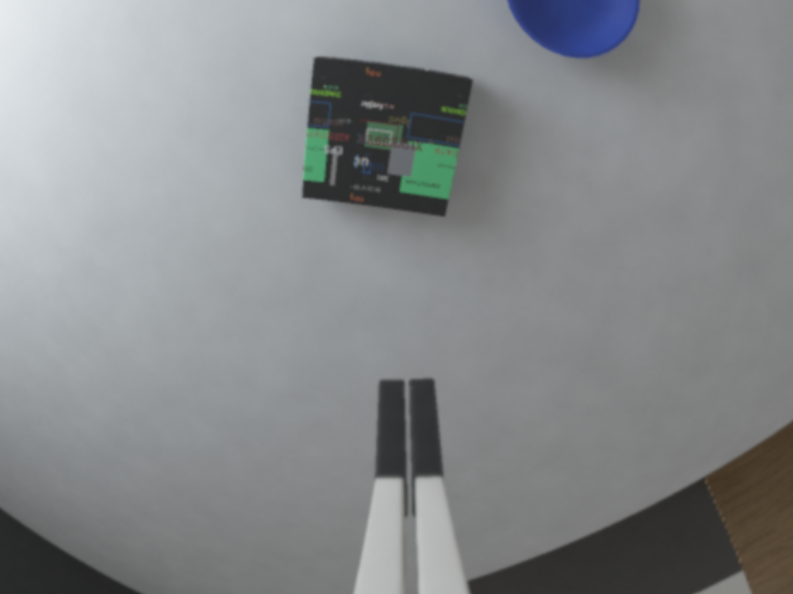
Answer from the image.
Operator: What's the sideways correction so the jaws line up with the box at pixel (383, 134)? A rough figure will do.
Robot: 1 cm left.
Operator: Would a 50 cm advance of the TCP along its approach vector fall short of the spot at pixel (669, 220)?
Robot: No.
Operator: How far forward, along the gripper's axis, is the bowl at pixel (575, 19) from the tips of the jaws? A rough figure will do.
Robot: 25 cm.
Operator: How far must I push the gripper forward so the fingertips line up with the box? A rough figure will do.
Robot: 23 cm.
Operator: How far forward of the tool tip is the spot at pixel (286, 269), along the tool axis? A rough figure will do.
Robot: 26 cm.
